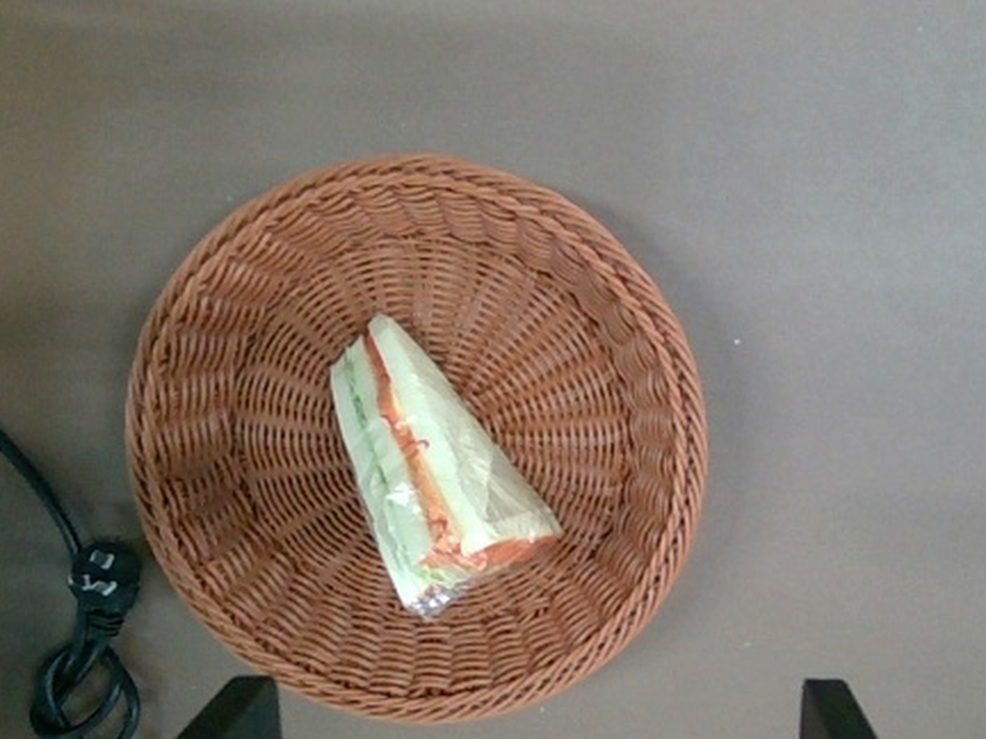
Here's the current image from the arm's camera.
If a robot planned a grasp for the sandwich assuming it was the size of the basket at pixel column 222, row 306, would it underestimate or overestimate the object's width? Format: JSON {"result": "overestimate"}
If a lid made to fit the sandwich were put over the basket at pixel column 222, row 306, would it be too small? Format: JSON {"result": "yes"}
